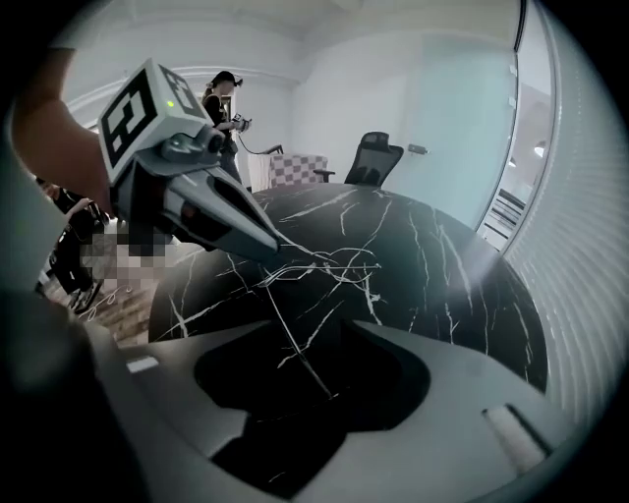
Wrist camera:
Between the black office chair at x=373, y=158 and the point at x=374, y=294, the one that comes first in depth is the point at x=374, y=294.
The black marble table at x=443, y=275 lies at roughly 188mm from the camera.
Measured from the camera, the point at x=323, y=287 is 167mm away.
From where the picture was taken, the checkered seat at x=294, y=168 is about 1301mm away.
Ranking the point at x=320, y=319 and the point at x=429, y=200 by depth, the farther comes out as the point at x=429, y=200.
From the look of it, the point at x=428, y=291 is 164mm from the camera.
From where the picture was taken, the point at x=441, y=198 is about 1157mm away.
The camera sees the point at x=399, y=135 at a depth of 1208mm.
